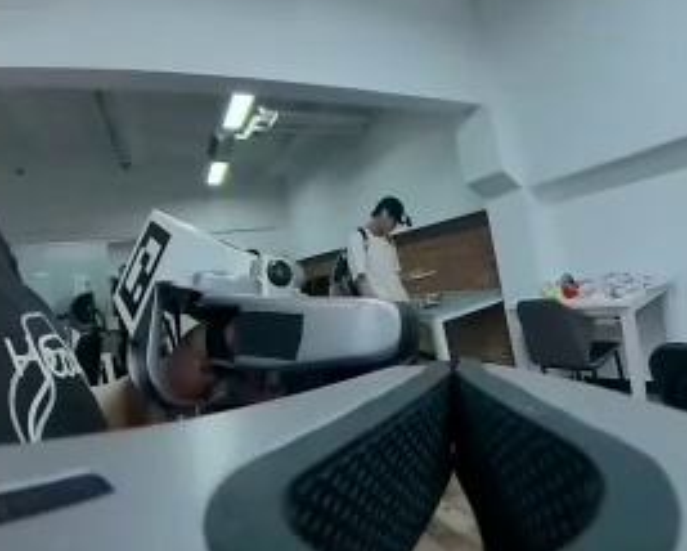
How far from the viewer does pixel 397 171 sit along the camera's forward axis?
12.651 ft

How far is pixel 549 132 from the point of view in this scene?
2059 mm

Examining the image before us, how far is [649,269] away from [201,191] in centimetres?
605.6

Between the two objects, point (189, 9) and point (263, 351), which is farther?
point (189, 9)

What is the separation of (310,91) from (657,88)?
1884mm

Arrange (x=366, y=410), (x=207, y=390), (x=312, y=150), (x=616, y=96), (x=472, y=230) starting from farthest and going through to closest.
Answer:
(x=312, y=150)
(x=472, y=230)
(x=616, y=96)
(x=207, y=390)
(x=366, y=410)

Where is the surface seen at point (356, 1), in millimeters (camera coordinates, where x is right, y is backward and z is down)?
(-9, -1975, -1608)

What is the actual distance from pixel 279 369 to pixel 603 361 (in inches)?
87.76

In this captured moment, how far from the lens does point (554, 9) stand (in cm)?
175.0

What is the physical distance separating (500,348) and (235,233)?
462.9cm

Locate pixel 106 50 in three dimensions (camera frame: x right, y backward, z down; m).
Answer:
(-1.123, -1.523, -0.905)

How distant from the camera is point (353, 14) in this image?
1.972 m

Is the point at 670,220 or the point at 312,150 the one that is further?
the point at 312,150

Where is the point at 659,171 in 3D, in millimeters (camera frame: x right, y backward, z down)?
(1664, -1565, -478)

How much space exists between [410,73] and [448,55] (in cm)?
38.8

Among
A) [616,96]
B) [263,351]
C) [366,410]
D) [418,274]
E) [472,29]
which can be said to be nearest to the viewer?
[366,410]

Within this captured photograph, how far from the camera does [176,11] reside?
161.8cm

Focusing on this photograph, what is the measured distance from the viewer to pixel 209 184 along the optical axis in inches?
244.73

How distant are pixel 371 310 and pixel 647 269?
2.355 meters

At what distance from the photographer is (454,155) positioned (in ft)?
10.015

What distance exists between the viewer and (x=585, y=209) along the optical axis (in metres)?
2.073

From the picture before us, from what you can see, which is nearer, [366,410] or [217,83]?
[366,410]

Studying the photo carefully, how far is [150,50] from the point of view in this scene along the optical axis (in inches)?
62.83
